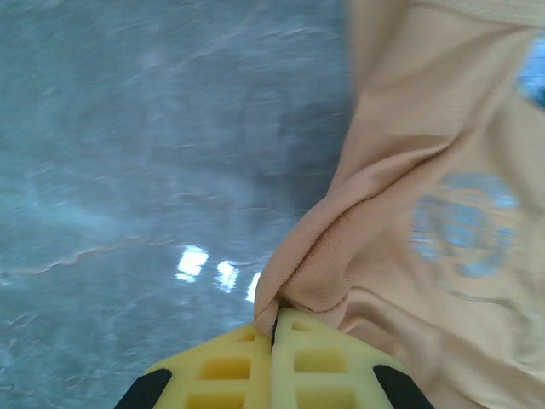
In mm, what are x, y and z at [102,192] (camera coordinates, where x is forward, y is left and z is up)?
(162, 80, 6)

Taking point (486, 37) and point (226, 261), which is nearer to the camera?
point (486, 37)

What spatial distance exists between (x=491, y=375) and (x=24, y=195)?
9.47 inches

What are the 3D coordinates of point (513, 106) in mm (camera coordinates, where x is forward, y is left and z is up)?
(125, -93, 38)

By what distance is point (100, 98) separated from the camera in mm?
152

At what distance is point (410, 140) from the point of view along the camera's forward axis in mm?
128

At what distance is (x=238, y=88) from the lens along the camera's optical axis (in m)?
0.144

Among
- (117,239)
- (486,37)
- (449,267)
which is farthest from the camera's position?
(117,239)

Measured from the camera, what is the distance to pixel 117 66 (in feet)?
0.486

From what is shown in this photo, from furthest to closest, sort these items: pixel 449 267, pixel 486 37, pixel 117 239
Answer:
pixel 117 239 > pixel 449 267 > pixel 486 37

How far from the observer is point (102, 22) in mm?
145

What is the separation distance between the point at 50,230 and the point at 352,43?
16.9 cm

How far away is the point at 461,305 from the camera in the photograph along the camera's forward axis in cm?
14.5

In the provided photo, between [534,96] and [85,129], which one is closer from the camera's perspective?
[534,96]

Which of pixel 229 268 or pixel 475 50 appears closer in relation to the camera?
pixel 475 50

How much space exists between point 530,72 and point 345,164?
75 millimetres

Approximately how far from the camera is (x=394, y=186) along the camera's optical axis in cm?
12.7

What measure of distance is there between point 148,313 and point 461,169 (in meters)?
0.161

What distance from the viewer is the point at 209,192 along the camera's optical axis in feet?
0.509

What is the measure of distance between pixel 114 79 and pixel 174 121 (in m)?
0.033

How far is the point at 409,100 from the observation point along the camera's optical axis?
0.127m

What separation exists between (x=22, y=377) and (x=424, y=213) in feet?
0.770

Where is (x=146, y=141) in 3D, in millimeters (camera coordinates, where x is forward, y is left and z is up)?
(154, 56, 30)
